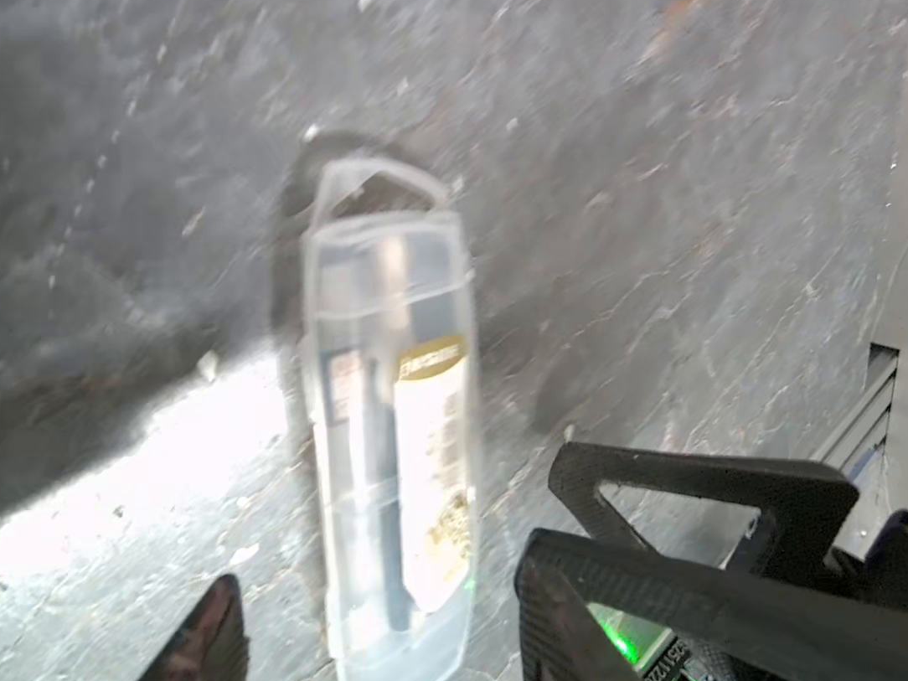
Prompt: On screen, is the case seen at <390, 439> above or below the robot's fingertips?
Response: above

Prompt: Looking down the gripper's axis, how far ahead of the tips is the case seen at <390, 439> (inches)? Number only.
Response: 2.0

